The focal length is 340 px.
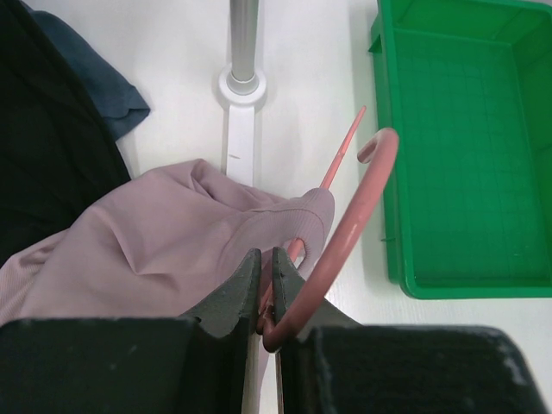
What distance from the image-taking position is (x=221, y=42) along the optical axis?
0.419 meters

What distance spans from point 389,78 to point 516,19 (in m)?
0.237

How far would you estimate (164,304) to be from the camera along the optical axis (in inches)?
12.46

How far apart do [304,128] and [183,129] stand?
0.144 m

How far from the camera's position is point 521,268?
41.4 cm

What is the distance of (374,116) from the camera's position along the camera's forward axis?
0.431 meters

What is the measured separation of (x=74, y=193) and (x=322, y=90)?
304 millimetres

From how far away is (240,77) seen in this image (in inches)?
14.14

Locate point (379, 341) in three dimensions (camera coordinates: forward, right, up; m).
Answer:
(0.033, 0.010, -0.013)

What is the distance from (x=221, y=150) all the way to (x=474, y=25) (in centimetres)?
38.8

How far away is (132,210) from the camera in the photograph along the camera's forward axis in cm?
32.2

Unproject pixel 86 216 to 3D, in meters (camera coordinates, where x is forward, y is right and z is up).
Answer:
(0.299, -0.169, -0.006)

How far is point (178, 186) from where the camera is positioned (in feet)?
1.096

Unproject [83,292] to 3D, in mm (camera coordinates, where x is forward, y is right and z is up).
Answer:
(290, -167, -72)

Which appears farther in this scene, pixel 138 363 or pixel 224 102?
pixel 224 102

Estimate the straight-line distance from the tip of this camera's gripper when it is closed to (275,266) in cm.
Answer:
2.8

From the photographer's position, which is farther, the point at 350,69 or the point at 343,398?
the point at 350,69

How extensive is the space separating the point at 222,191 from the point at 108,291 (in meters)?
0.138

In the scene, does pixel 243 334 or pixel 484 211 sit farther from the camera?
pixel 484 211

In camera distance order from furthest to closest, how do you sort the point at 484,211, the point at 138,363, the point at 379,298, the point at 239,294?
the point at 484,211, the point at 379,298, the point at 239,294, the point at 138,363

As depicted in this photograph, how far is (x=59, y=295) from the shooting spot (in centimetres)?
28.3

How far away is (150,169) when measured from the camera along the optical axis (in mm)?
371

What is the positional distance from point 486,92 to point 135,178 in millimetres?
472

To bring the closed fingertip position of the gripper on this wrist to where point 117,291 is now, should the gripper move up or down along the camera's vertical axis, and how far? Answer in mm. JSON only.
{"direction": "down", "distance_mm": 53}

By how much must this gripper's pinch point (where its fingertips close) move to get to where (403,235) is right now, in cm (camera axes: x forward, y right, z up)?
(18.7, 13.1, -0.5)

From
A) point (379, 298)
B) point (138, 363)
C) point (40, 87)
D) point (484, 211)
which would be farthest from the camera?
point (484, 211)

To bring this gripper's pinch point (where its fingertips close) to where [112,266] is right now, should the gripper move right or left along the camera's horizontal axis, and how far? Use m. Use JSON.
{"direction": "left", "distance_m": 0.142}
